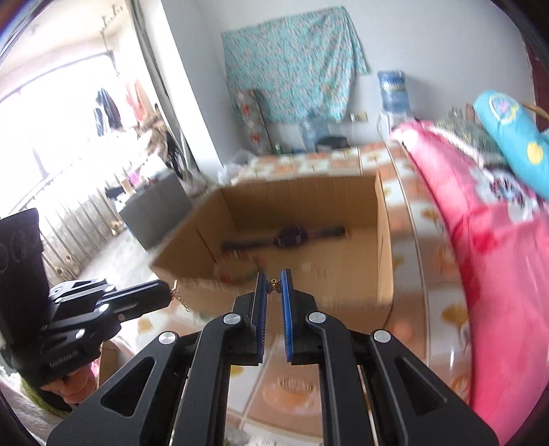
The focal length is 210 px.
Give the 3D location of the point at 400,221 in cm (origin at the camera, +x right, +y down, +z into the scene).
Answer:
(23.4, -0.8, 33.7)

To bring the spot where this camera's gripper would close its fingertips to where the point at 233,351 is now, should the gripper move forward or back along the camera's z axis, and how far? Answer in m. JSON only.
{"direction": "back", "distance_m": 0.062}

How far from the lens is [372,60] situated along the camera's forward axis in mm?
1285

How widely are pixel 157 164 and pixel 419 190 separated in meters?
1.828

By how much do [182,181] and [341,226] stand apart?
1.981 metres

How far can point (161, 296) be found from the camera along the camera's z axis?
12.3 centimetres

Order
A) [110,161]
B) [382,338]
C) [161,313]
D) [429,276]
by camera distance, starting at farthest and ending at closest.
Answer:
[110,161] > [161,313] > [429,276] > [382,338]

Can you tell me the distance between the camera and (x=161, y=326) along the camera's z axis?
30.4 cm

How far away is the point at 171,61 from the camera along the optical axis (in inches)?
48.15

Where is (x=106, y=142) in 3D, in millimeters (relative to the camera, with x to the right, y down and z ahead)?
(-2022, -1021, 1812)

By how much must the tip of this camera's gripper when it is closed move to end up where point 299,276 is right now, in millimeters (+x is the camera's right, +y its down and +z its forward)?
(41, 42, 193)

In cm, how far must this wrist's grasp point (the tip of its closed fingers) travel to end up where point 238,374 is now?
18.6

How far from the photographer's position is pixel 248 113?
178.3 cm

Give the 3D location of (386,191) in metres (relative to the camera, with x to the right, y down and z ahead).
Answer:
(0.255, -0.078, 0.419)

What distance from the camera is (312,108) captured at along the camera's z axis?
5.849 ft

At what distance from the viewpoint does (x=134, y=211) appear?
1.340m

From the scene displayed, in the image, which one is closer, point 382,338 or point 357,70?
point 382,338

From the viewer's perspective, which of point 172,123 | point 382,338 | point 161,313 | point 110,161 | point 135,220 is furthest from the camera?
point 110,161

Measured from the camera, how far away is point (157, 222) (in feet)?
4.924

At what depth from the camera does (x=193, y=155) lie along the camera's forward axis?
185.3 centimetres

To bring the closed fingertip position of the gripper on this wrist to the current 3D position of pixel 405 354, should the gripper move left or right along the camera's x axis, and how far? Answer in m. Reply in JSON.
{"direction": "right", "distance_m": 0.047}

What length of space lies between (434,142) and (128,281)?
1.834m

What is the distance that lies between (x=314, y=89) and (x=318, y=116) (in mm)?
275

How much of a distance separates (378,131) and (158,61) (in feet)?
7.140

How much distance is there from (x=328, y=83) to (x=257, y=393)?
2120 mm

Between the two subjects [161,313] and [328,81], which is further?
[328,81]

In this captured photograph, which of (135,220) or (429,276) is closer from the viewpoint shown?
(429,276)
